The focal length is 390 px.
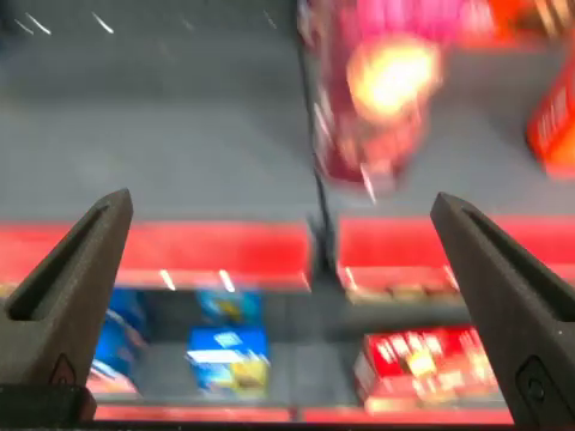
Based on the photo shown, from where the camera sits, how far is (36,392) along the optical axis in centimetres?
5.6

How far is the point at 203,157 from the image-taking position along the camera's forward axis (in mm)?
303

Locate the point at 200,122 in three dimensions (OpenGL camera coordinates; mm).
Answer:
(-75, 79, -331)

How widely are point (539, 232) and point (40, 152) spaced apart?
1.221 ft

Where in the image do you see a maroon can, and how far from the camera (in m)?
(373, 108), 0.231 m

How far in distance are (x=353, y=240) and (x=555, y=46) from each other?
0.998ft

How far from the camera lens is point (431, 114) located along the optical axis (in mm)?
338

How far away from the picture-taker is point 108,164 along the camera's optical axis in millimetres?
294

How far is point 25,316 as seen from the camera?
73mm

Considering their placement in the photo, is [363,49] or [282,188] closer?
[363,49]

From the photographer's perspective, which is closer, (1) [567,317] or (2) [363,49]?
(1) [567,317]

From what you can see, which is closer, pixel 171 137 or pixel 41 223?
pixel 41 223

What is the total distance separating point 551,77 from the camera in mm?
368

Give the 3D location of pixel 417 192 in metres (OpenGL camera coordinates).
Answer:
(0.090, 0.016, -0.282)

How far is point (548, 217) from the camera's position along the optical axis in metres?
0.27

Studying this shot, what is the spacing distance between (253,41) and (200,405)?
0.49 meters

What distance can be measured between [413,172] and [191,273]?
0.18m

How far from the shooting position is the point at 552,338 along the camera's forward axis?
3.07 inches
